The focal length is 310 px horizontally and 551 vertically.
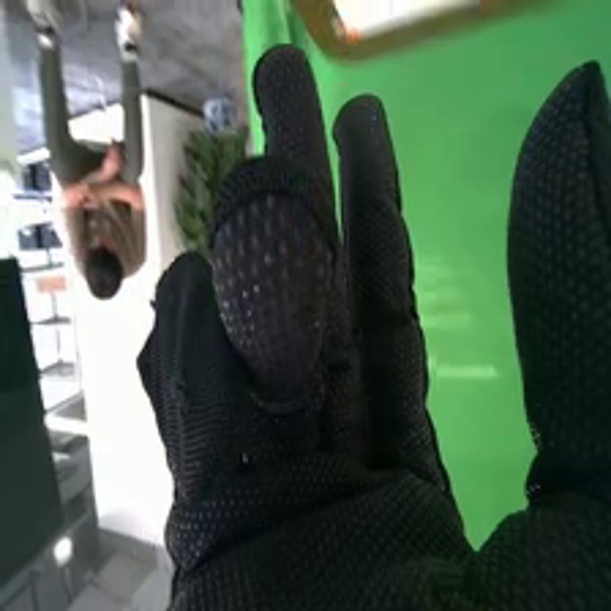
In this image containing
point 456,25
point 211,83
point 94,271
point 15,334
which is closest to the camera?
point 456,25

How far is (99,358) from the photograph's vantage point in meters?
2.912

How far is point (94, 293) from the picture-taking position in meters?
1.737

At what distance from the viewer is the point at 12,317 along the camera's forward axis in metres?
0.607

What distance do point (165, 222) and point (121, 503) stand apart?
1.647 metres

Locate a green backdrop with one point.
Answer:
[465, 246]

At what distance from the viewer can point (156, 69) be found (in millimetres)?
2297

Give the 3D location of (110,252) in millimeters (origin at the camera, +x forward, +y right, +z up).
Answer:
(1879, -1216, 176)

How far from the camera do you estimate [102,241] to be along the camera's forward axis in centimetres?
186.3

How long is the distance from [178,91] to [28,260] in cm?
255.2

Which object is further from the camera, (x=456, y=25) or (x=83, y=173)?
(x=83, y=173)

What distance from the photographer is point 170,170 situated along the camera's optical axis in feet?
8.802

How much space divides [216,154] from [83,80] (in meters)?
1.002

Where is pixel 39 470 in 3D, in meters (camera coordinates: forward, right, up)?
(0.634, -0.558, -0.195)

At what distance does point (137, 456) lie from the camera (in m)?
2.894

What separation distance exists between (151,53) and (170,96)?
573 millimetres

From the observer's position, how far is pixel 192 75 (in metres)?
2.425

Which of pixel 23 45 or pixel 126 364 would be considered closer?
pixel 23 45
